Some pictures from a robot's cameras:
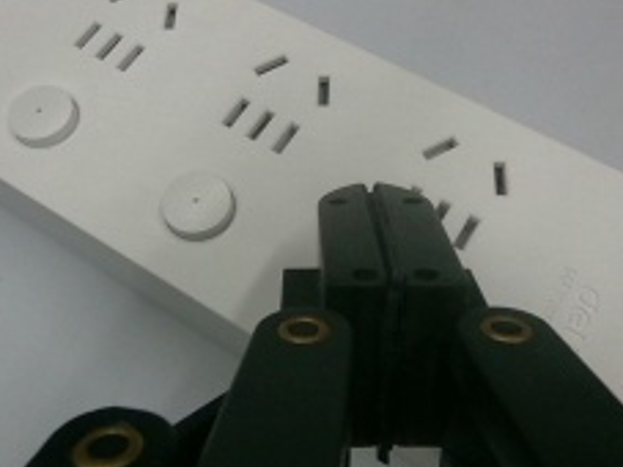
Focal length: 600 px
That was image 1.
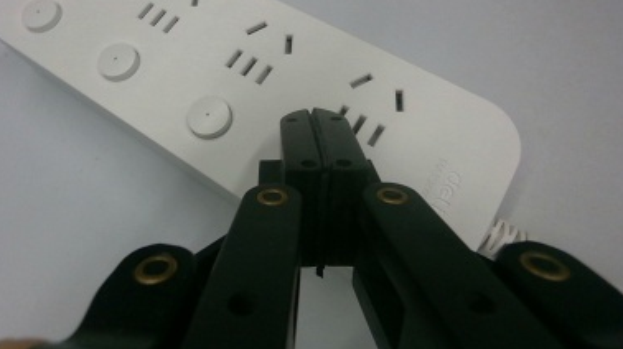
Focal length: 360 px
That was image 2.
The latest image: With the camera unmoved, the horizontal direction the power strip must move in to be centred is right.
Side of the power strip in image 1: left.
